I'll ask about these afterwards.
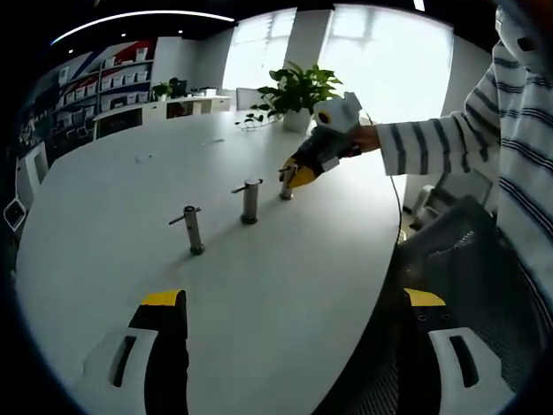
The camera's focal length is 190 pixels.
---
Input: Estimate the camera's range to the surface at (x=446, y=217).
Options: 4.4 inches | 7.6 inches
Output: 7.6 inches
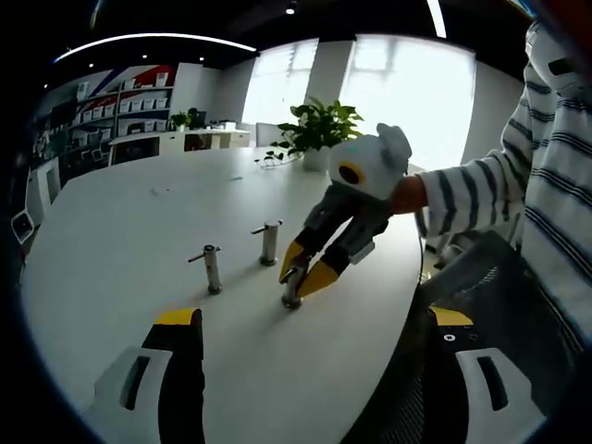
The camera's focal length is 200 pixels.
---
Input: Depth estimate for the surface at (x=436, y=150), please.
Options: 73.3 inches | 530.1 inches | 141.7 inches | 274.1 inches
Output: 73.3 inches
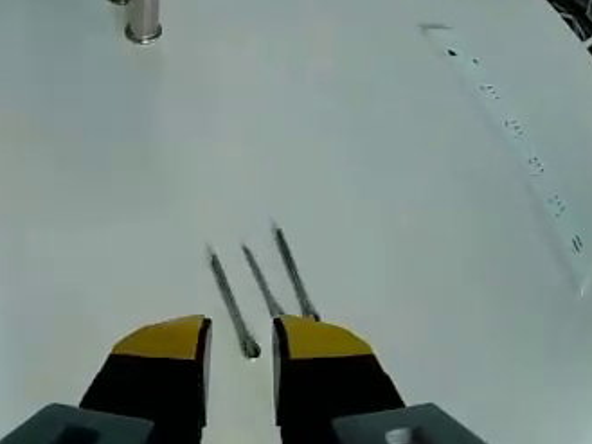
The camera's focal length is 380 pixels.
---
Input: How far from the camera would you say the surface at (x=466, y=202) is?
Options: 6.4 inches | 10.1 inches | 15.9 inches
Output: 10.1 inches
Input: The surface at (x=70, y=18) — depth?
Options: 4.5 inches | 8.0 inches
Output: 8.0 inches
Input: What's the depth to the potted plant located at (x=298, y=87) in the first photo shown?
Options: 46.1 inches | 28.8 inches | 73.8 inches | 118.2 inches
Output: 28.8 inches
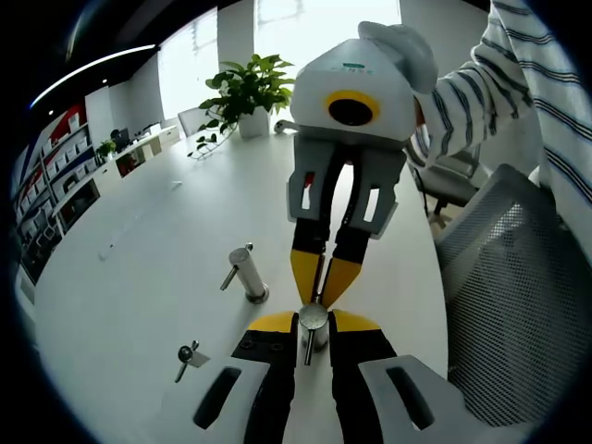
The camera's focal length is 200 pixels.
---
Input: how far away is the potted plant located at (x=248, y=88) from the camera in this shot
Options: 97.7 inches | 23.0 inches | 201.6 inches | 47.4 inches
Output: 23.0 inches
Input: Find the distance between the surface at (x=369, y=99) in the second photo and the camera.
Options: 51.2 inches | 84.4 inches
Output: 84.4 inches
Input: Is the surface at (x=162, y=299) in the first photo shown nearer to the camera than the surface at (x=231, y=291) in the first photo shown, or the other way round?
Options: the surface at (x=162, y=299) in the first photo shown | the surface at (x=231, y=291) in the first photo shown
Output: the surface at (x=162, y=299) in the first photo shown
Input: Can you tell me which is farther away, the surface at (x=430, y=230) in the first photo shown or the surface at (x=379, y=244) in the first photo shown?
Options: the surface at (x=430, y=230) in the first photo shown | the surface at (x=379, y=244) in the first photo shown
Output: the surface at (x=379, y=244) in the first photo shown
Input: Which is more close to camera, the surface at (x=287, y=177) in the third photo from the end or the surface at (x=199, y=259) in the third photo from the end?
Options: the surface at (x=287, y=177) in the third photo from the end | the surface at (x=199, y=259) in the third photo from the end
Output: the surface at (x=199, y=259) in the third photo from the end
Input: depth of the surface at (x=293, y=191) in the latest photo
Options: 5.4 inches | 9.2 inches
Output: 5.4 inches
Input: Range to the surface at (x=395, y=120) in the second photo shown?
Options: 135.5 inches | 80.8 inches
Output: 80.8 inches
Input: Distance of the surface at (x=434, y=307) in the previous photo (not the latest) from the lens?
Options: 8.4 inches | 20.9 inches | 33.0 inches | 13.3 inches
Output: 8.4 inches
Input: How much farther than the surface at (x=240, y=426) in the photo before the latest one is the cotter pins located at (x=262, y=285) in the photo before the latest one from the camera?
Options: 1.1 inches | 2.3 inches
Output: 1.1 inches
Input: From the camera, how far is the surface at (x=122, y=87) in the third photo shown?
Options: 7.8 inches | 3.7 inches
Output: 7.8 inches
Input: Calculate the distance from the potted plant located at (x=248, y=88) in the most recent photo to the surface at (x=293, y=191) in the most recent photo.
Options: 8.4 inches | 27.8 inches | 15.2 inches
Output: 27.8 inches
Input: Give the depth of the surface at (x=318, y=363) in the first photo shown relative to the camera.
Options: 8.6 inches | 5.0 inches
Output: 5.0 inches
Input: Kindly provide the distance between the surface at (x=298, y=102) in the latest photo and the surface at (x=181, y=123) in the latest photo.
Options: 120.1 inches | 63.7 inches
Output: 63.7 inches
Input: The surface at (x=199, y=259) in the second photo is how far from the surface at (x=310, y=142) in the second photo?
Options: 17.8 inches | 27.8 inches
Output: 27.8 inches
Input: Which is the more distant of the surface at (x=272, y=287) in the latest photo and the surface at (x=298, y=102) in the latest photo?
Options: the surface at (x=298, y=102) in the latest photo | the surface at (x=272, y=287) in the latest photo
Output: the surface at (x=272, y=287) in the latest photo
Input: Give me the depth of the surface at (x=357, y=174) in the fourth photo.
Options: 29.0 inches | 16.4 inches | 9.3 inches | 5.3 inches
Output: 5.3 inches
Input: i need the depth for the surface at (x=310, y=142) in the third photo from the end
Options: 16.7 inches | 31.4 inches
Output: 31.4 inches
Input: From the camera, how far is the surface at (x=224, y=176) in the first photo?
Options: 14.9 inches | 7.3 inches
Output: 14.9 inches
